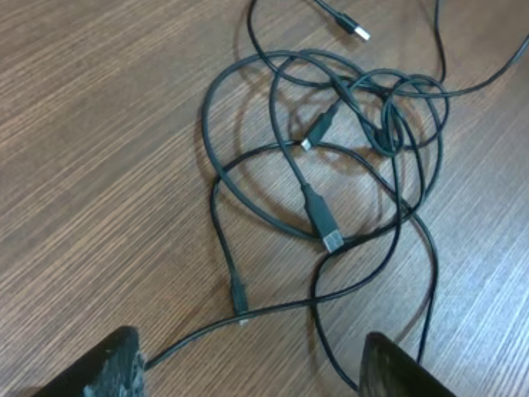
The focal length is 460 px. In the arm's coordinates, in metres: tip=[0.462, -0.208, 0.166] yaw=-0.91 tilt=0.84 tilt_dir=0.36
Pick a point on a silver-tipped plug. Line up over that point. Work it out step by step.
Silver-tipped plug: at (331, 236)
Where the gripper would land: (151, 350)
Gap right in the image: about 0.111 m
Gap up in the image: about 0.073 m
Image right, in the arm's axes = (cos(yaw), sin(yaw)) = (cos(-0.91), sin(-0.91)) = (0.614, -0.790)
Image up, in the arm's axes = (-sin(yaw), cos(yaw)) = (0.790, 0.614)
Move = gap right * image right + gap up * image up = 0.111 * (0.614, -0.790) + 0.073 * (0.790, 0.614) = (0.126, -0.043) m
Goal = tip + move = (0.462, -0.208) + (0.126, -0.043) = (0.588, -0.251) m
Length of the move = sqrt(0.126^2 + (-0.043)^2) = 0.133 m
Lined up before moving (within 0.02 m)? 0.133 >= 0.02, so no
